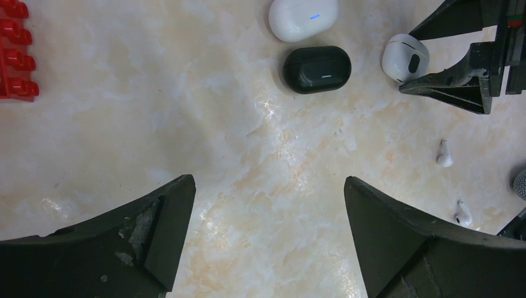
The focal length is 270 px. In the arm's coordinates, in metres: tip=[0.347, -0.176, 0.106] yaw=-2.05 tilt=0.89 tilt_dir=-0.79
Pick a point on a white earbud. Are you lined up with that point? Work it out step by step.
White earbud: at (444, 161)
Where the gripper would land, going straight down: (230, 167)
Gap right in the image ≈ 0.260 m
Gap up in the image ≈ -0.001 m
Image right, in the arm's axes = (cos(yaw), sin(yaw)) = (cos(-2.05), sin(-2.05)) = (-0.461, -0.887)
Image up, in the arm's axes = (-sin(yaw), cos(yaw)) = (0.887, -0.461)
Move = gap right × image right + gap up × image up = 0.260 × (-0.461, -0.887) + (-0.001) × (0.887, -0.461) = (-0.121, -0.230) m
Goal = tip + move = (0.347, -0.176) + (-0.121, -0.230) = (0.226, -0.406) m
Length of the move = √((-0.121)² + (-0.230)²) = 0.260 m
Lined up (within 0.02 m)? 0.260 ≥ 0.02, so no
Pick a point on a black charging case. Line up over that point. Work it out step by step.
Black charging case: at (316, 66)
Where the gripper would land, going straight down: (230, 167)
Gap right in the image ≈ 0.068 m
Gap up in the image ≈ 0.087 m
Image right, in the arm's axes = (cos(yaw), sin(yaw)) = (cos(-2.05), sin(-2.05)) = (-0.461, -0.887)
Image up, in the arm's axes = (-sin(yaw), cos(yaw)) = (0.887, -0.461)
Move = gap right × image right + gap up × image up = 0.068 × (-0.461, -0.887) + 0.087 × (0.887, -0.461) = (0.046, -0.100) m
Goal = tip + move = (0.347, -0.176) + (0.046, -0.100) = (0.393, -0.276) m
Length of the move = √(0.046² + (-0.100)²) = 0.110 m
Lined up already (within 0.02 m)? 0.110 ≥ 0.02, so no
